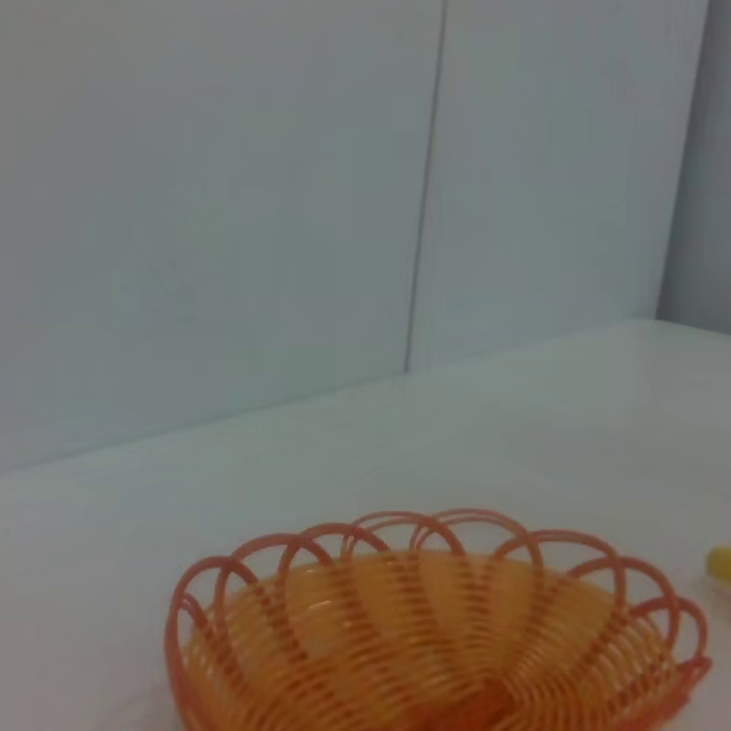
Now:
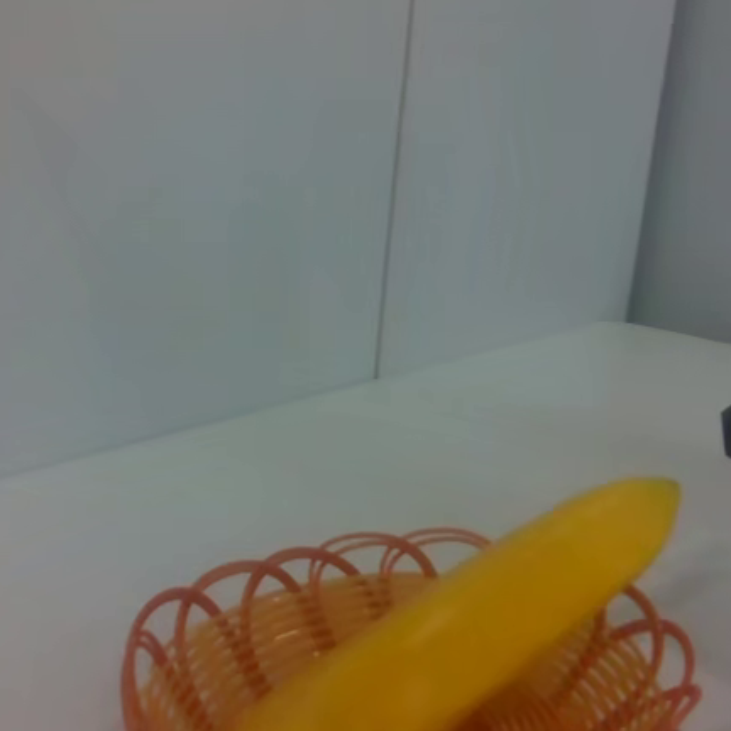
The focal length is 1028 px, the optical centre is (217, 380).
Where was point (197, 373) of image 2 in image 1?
[232, 365]
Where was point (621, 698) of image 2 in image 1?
[638, 670]
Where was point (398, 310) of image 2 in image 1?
[429, 306]
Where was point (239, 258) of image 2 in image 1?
[273, 253]
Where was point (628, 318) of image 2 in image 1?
[659, 316]
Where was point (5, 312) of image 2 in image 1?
[50, 303]
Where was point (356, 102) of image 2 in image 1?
[388, 102]
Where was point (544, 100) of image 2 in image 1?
[575, 101]
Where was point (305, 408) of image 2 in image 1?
[337, 401]
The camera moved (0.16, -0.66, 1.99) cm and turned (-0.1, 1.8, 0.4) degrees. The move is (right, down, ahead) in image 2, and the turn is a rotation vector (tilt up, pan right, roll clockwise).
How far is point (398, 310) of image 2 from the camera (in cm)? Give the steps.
In image 1: (429, 306)
Lens distortion: small
Corrected for the turn = (429, 306) rotated by (0.1, -1.8, -0.4) degrees = (395, 303)
Disparity in y = 303 - 310 = -7 px, too small to triangulate
Estimated depth ≈ 72.8 cm
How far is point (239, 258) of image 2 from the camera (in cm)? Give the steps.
In image 1: (273, 253)
Lens distortion: small
Corrected for the turn = (273, 253) rotated by (0.1, -1.8, -0.4) degrees = (240, 251)
Disparity in y = 251 - 258 = -7 px, too small to triangulate
Estimated depth ≈ 60.6 cm
